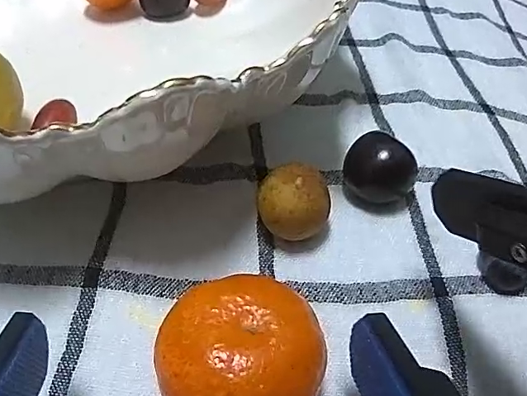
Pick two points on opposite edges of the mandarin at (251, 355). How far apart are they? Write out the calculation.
True size ≈ 4.2 cm
Edges: (157, 378), (323, 339)
Apparent size = √((323 - 157)² + (378 - 339)²) = 171 px
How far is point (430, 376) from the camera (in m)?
0.085
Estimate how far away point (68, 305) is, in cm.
16.1
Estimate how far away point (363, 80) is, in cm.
24.0
